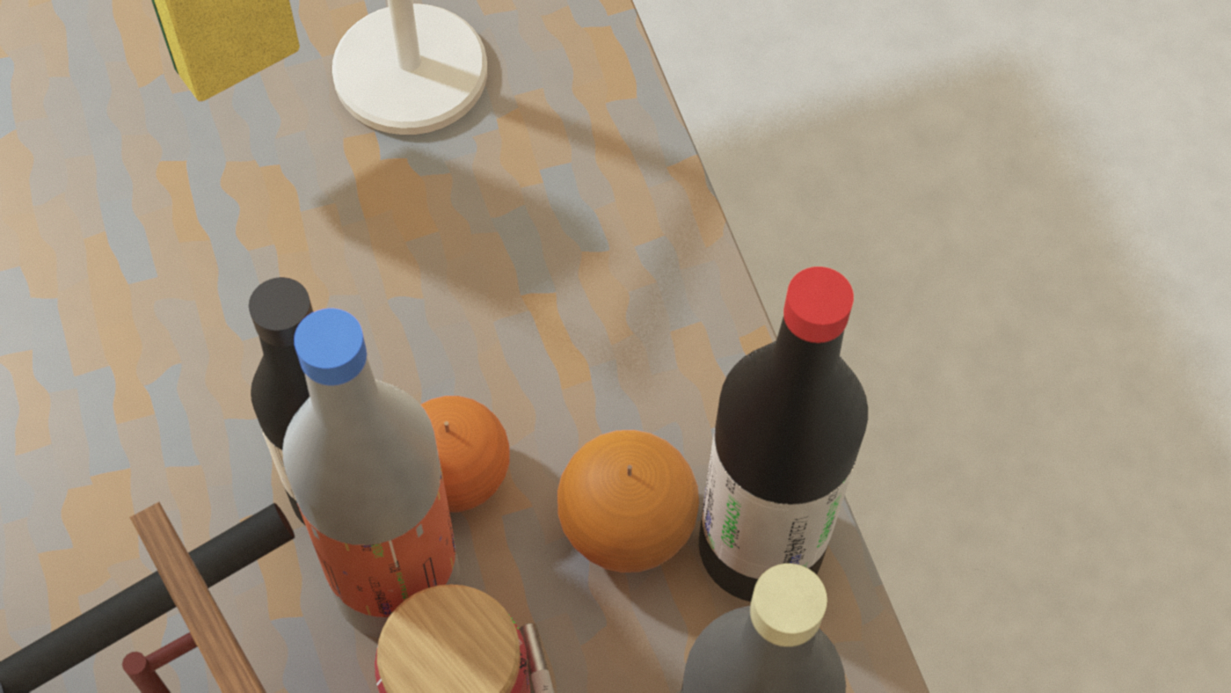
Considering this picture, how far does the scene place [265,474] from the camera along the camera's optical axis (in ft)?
3.465

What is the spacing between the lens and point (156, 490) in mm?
1050

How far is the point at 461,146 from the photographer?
1.172 metres

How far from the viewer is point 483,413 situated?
1.016m

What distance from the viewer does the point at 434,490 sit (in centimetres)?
88.0

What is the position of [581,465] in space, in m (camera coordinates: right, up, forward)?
(-0.019, -0.068, 0.988)

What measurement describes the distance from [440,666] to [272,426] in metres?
0.155

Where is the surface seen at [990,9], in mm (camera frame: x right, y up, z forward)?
(490, 440, 2251)

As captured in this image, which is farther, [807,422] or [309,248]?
[309,248]

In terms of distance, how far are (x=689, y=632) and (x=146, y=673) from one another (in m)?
0.341

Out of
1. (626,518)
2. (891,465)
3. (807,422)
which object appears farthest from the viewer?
(891,465)

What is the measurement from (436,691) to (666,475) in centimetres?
18.3

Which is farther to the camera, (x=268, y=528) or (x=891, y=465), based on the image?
(x=891, y=465)

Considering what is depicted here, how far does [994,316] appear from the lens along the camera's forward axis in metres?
2.035

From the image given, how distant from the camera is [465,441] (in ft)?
3.279

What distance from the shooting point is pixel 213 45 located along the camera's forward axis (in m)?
1.043

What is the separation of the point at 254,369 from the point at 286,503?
0.095m
